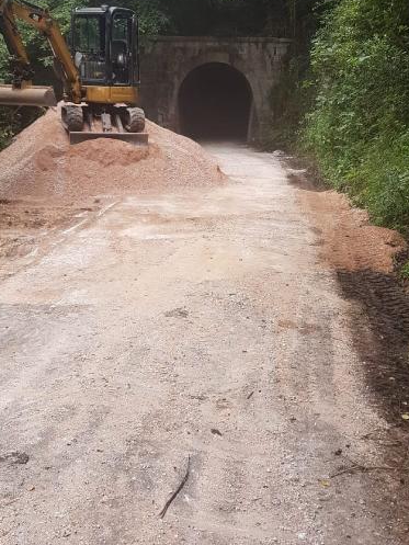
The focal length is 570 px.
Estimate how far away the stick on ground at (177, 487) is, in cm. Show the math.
Endpoints: (192, 457), (160, 519)
Physical size: about 34.2 cm
Size in pixels = sqrt((192 - 160)^2 + (519 - 457)^2) = 70 px
Depth = focal length * physical size / size in pixels = 570 * 34.2 / 70 = 278.5 cm
